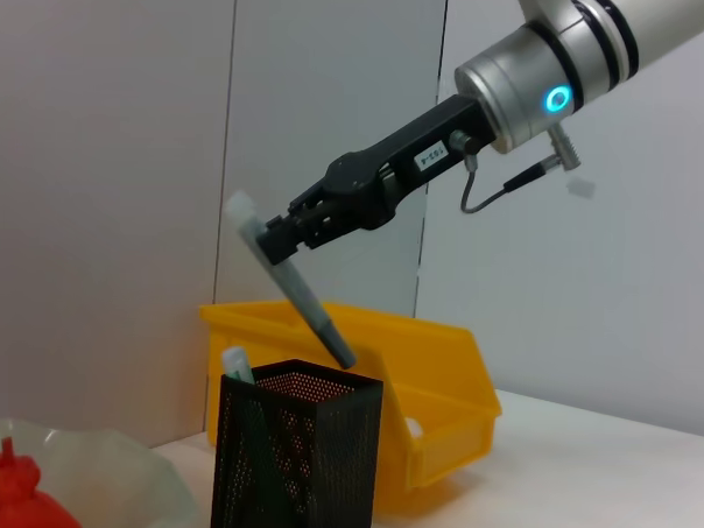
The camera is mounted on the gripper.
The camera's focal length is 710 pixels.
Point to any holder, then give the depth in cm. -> 296,466, 38.8 centimetres
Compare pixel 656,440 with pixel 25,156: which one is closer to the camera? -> pixel 25,156
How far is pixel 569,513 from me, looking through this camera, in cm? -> 54.4 centimetres
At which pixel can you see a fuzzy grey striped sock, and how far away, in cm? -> not found
